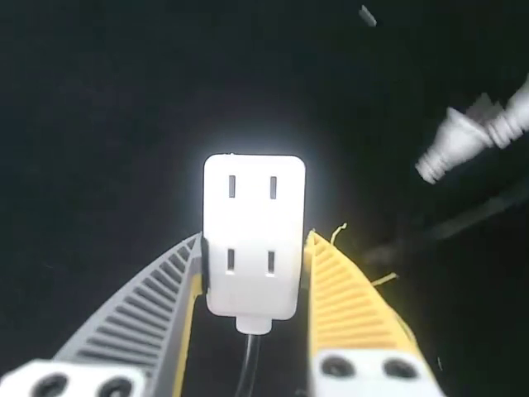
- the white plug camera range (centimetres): 20.6
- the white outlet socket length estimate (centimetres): 6.2
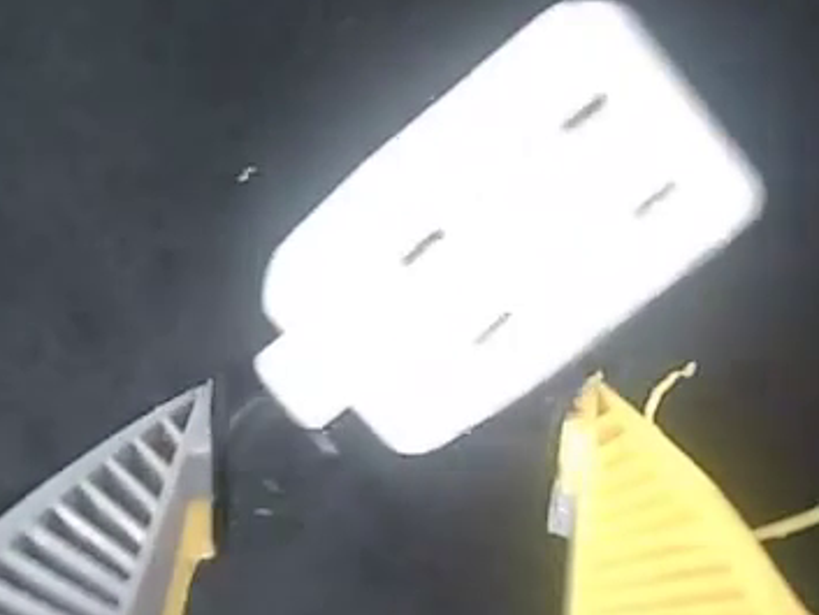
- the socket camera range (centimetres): 13.5
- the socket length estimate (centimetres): 6.6
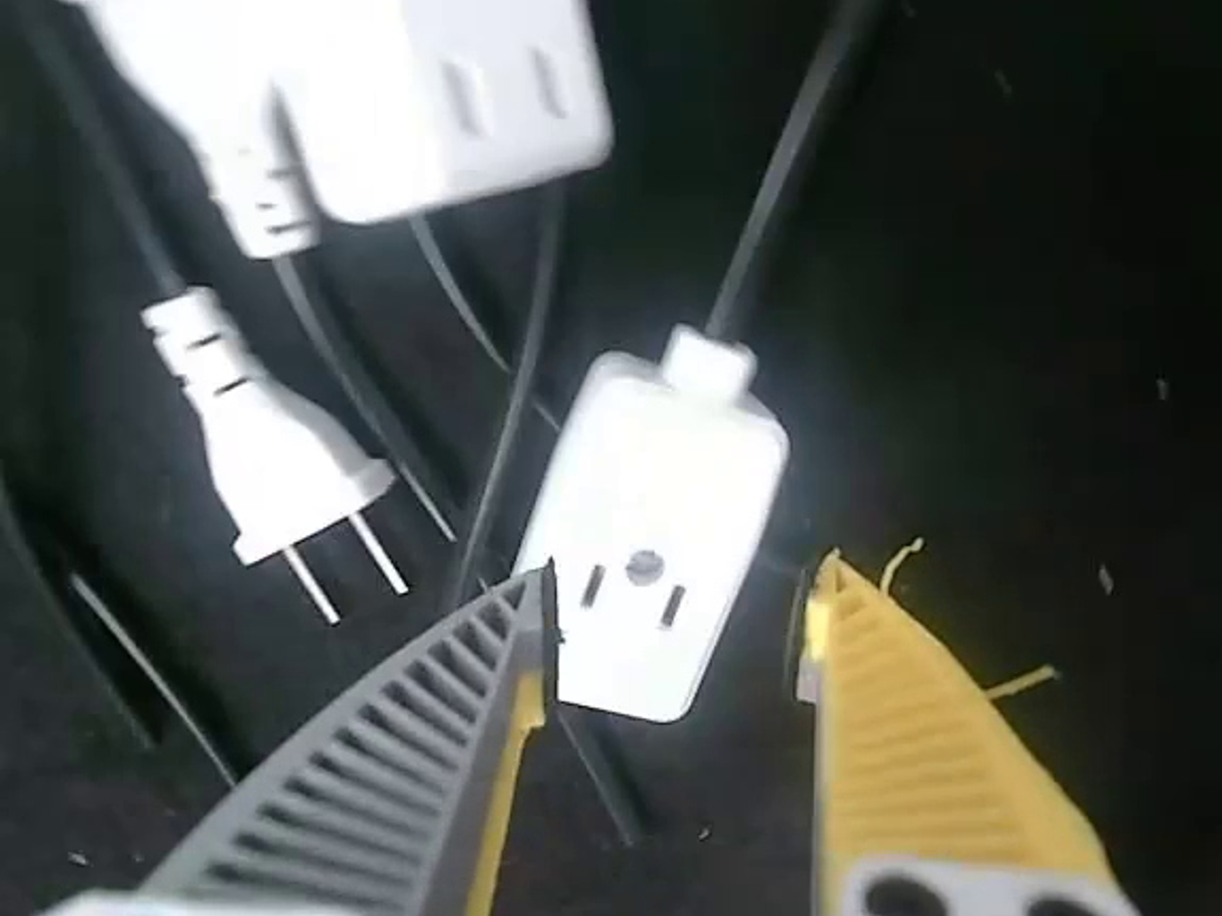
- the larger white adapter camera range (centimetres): 9.7
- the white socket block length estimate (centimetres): 5.6
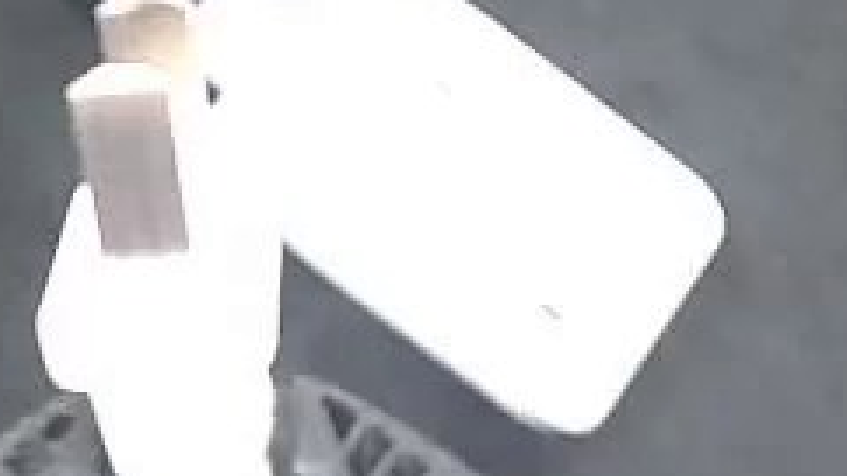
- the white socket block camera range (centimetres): 16.2
